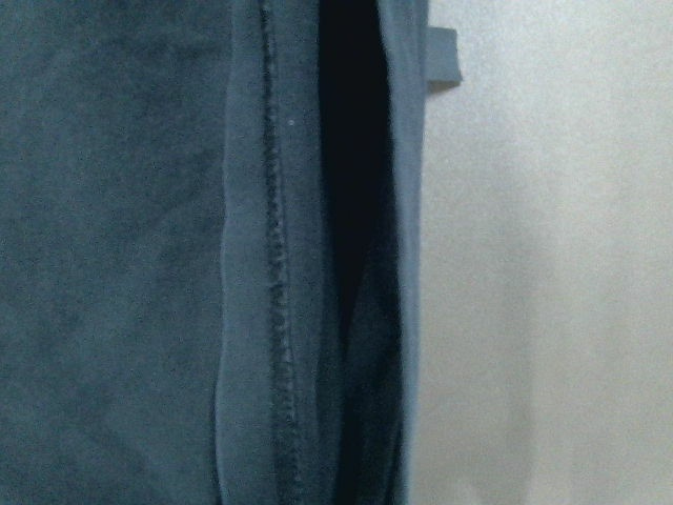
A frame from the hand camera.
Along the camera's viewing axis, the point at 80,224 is 0.144 meters out.
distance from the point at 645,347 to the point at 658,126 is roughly 0.070 meters
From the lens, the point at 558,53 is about 0.151 meters away.
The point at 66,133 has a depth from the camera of 0.140 meters.
